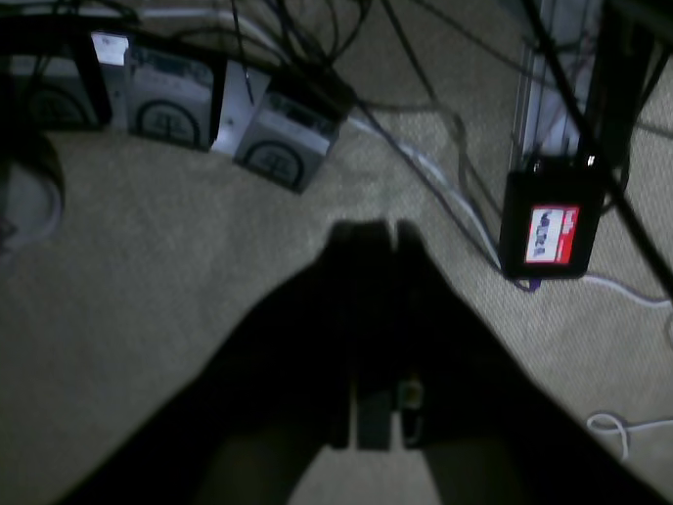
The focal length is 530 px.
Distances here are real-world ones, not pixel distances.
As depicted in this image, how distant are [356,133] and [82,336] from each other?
1.773 ft

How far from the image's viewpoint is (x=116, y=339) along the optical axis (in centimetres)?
83.4

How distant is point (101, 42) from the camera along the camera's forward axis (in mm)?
538

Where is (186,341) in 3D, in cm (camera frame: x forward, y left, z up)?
(82.7, 22.8, -13.6)

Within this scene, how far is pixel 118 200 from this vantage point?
688 millimetres

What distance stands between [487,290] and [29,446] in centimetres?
88.8

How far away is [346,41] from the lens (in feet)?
1.79

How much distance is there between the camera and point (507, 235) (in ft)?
1.91

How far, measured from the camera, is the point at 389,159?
61.9cm

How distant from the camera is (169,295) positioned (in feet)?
2.54

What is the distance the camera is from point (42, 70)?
1.793 ft

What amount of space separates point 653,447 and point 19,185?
1.05 m

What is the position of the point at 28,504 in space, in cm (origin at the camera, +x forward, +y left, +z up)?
(113.7, 64.2, -52.8)

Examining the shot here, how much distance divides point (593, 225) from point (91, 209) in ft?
1.99

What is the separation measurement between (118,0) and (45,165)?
0.23 metres

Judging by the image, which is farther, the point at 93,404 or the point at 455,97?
the point at 93,404

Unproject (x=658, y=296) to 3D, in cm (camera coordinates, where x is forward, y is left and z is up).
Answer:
(72.7, -45.8, -6.2)

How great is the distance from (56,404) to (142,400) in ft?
0.51

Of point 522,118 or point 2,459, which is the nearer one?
point 522,118

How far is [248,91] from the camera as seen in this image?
570 millimetres

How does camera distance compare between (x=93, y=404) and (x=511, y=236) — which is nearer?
(x=511, y=236)
